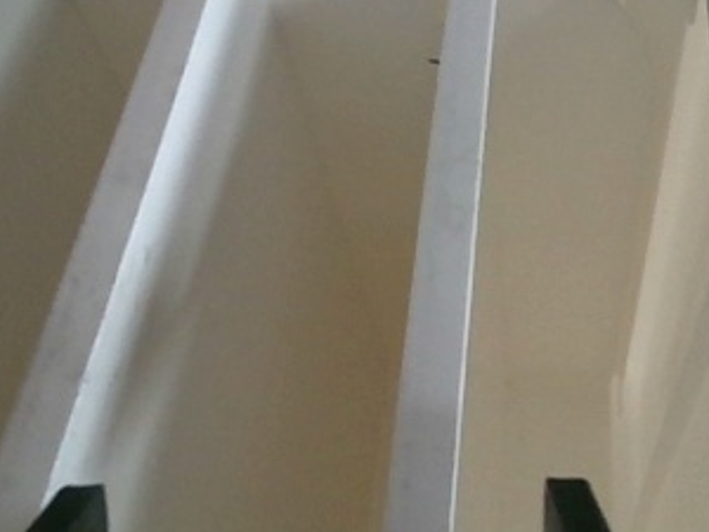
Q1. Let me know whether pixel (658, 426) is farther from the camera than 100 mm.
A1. Yes.

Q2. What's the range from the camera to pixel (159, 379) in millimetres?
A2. About 198 mm.

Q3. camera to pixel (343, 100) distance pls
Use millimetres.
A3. About 298 mm.

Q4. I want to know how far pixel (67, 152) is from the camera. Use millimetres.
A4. About 265 mm.

